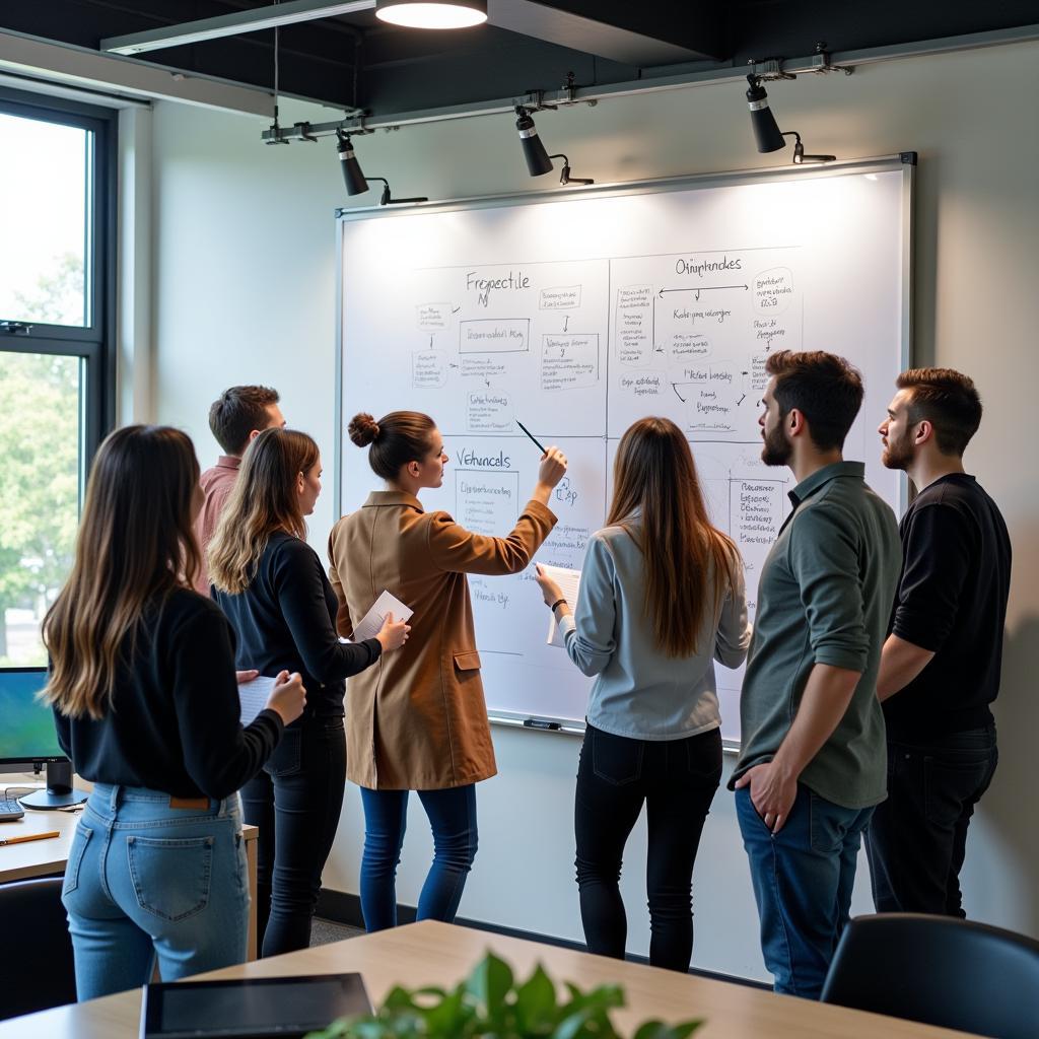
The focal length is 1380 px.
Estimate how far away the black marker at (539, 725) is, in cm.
424.6
